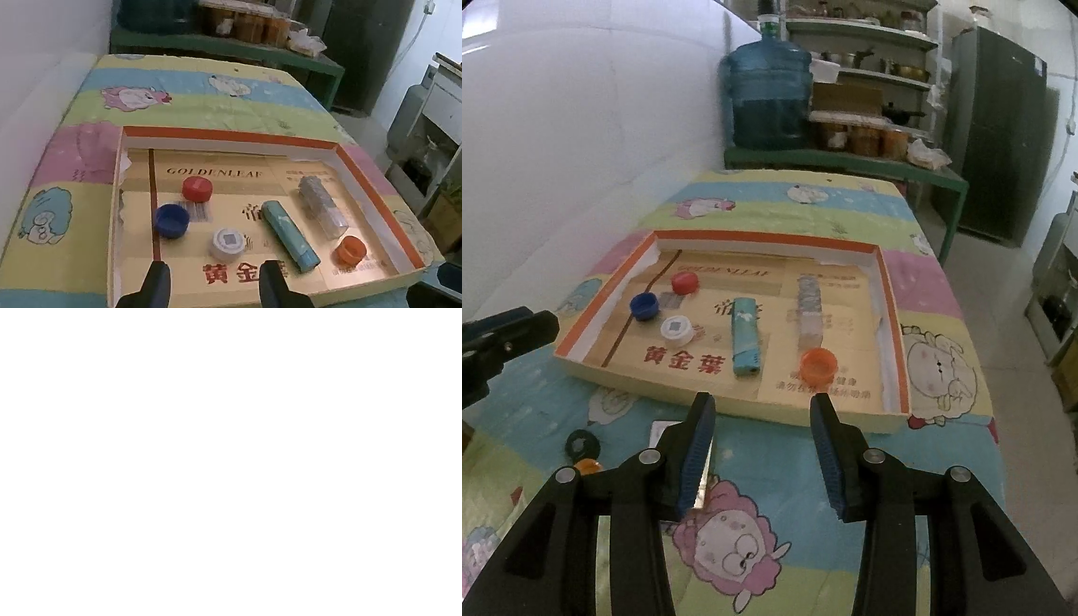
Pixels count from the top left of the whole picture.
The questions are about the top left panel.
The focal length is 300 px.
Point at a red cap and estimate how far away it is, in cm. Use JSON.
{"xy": [197, 187], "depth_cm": 29.3}
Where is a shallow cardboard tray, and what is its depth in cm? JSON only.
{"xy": [361, 210], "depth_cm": 34.9}
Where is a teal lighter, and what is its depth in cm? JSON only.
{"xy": [291, 235], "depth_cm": 27.4}
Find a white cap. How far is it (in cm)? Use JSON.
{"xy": [227, 244], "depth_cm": 25.3}
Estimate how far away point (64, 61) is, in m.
0.37
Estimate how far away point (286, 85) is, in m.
0.67
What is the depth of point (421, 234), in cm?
34.0
